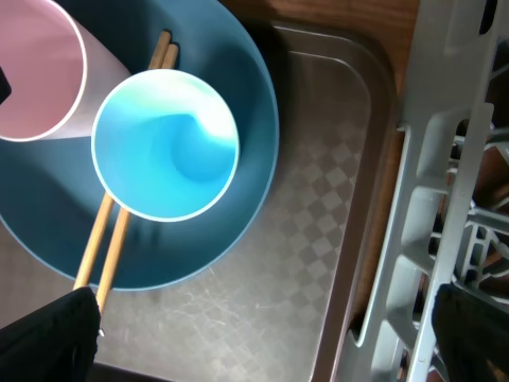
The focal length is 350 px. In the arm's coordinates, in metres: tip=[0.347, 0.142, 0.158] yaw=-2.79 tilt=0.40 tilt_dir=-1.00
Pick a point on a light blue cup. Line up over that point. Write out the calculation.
Light blue cup: pixel (165, 139)
Where the gripper would land: (278, 227)
Offset right in the picture ≈ -0.081 m
Offset up in the picture ≈ 0.064 m
Picture right, in the arm's axes = (cos(yaw), sin(yaw)) = (cos(-2.79), sin(-2.79)) = (-0.939, -0.344)
Picture up, in the arm's axes = (-sin(yaw), cos(yaw)) = (0.344, -0.939)
Move = offset right × picture right + offset up × picture up = -0.081 × (-0.939, -0.344) + 0.064 × (0.344, -0.939) = (0.098, -0.032) m
New position = tip + move = (0.347, 0.142) + (0.098, -0.032) = (0.445, 0.110) m
Distance to move = √(0.098² + (-0.032)²) = 0.103 m
Lined up before the move (within 0.02 m)? 0.103 ≥ 0.02, so no
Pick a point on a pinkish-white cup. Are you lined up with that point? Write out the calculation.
Pinkish-white cup: pixel (21, 35)
Where the gripper would land: (278, 227)
Offset right in the picture ≈ -0.147 m
Offset up in the picture ≈ 0.119 m
Picture right, in the arm's axes = (cos(yaw), sin(yaw)) = (cos(-2.79), sin(-2.79)) = (-0.939, -0.344)
Picture up, in the arm's axes = (-sin(yaw), cos(yaw)) = (0.344, -0.939)
Move = offset right × picture right + offset up × picture up = -0.147 × (-0.939, -0.344) + 0.119 × (0.344, -0.939) = (0.179, -0.061) m
New position = tip + move = (0.347, 0.142) + (0.179, -0.061) = (0.526, 0.081) m
Distance to move = √(0.179² + (-0.061)²) = 0.189 m
Lined up (within 0.02 m)? 0.189 ≥ 0.02, so no
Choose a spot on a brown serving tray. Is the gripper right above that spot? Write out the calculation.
Brown serving tray: pixel (247, 323)
Where the gripper would land: (278, 227)
Offset right in the picture ≈ -0.025 m
Offset up in the picture ≈ -0.076 m
Picture right, in the arm's axes = (cos(yaw), sin(yaw)) = (cos(-2.79), sin(-2.79)) = (-0.939, -0.344)
Picture up, in the arm's axes = (-sin(yaw), cos(yaw)) = (0.344, -0.939)
Move = offset right × picture right + offset up × picture up = -0.025 × (-0.939, -0.344) + (-0.076) × (0.344, -0.939) = (-0.003, 0.080) m
New position = tip + move = (0.347, 0.142) + (-0.003, 0.080) = (0.344, 0.222) m
Distance to move = √((-0.003)² + 0.080²) = 0.080 m
Lined up (within 0.02 m)? 0.080 ≥ 0.02, so no
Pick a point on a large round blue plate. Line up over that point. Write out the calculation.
Large round blue plate: pixel (40, 180)
Where the gripper would land: (278, 227)
Offset right in the picture ≈ -0.177 m
Offset up in the picture ≈ 0.034 m
Picture right, in the arm's axes = (cos(yaw), sin(yaw)) = (cos(-2.79), sin(-2.79)) = (-0.939, -0.344)
Picture up, in the arm's axes = (-sin(yaw), cos(yaw)) = (0.344, -0.939)
Move = offset right × picture right + offset up × picture up = -0.177 × (-0.939, -0.344) + 0.034 × (0.344, -0.939) = (0.178, 0.029) m
New position = tip + move = (0.347, 0.142) + (0.178, 0.029) = (0.525, 0.171) m
Distance to move = √(0.178² + 0.029²) = 0.180 m
Lined up before the move (within 0.02 m)? 0.180 ≥ 0.02, so no
